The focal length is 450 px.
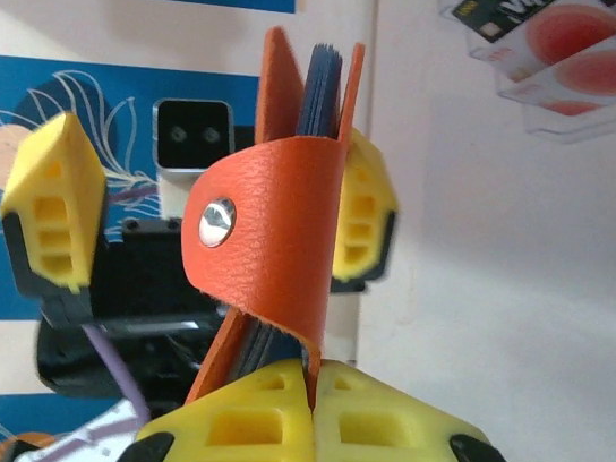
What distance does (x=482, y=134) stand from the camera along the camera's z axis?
1.337ft

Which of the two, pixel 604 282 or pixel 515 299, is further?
pixel 515 299

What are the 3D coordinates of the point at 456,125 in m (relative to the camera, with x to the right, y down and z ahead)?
(0.153, -0.109, 0.455)

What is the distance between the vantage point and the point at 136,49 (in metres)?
0.693

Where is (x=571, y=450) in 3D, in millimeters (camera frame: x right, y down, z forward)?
(174, 145, 294)

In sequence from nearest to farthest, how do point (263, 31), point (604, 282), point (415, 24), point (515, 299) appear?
point (604, 282)
point (515, 299)
point (415, 24)
point (263, 31)

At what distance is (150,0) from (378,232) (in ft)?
2.233

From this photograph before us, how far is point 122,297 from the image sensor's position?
0.636ft

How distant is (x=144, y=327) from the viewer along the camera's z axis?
19.7 cm

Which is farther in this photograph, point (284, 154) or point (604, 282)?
point (604, 282)

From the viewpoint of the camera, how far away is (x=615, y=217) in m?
0.265

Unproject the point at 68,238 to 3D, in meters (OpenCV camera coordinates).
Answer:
(-0.090, 0.003, 0.166)

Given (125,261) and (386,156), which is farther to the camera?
(386,156)

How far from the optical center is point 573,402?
11.58 inches

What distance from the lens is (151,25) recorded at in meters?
0.693

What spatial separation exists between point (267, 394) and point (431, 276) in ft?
1.474

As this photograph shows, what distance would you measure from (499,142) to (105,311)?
0.336 meters

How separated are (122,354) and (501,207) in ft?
1.019

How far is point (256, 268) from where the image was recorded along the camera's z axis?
80 mm

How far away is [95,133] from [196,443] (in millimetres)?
734

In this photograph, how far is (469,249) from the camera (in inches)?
16.79

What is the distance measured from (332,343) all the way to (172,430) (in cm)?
76.8

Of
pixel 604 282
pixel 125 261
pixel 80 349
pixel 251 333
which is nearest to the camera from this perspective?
pixel 251 333
